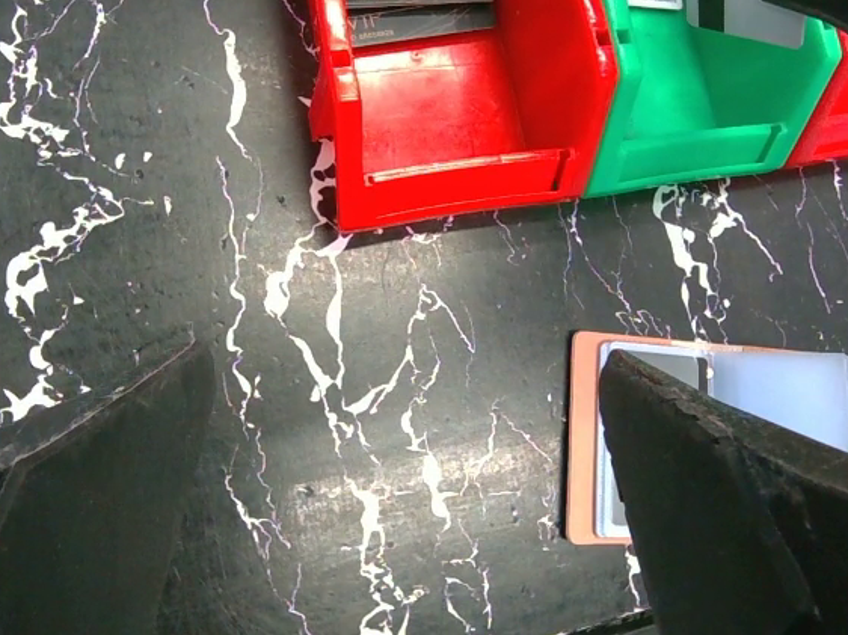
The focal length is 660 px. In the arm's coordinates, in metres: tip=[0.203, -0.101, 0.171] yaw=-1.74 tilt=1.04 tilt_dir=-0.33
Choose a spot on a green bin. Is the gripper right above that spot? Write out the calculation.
Green bin: at (718, 92)
Spot straight below the gripper: (317, 368)
Gap right in the image ≈ 0.220 m
Gap up in the image ≈ 0.154 m
Image right, in the arm's axes = (cos(yaw), sin(yaw)) = (cos(-1.74), sin(-1.74)) = (-0.168, -0.986)
Image up, in the arm's axes = (-sin(yaw), cos(yaw)) = (0.986, -0.168)
Move = gap right × image right + gap up × image up = 0.220 × (-0.168, -0.986) + 0.154 × (0.986, -0.168) = (0.115, -0.243) m
New position = tip + move = (0.203, -0.101) + (0.115, -0.243) = (0.318, -0.344) m
Distance to move = √(0.115² + (-0.243)²) = 0.269 m
Lined up (within 0.02 m)? 0.269 ≥ 0.02, so no
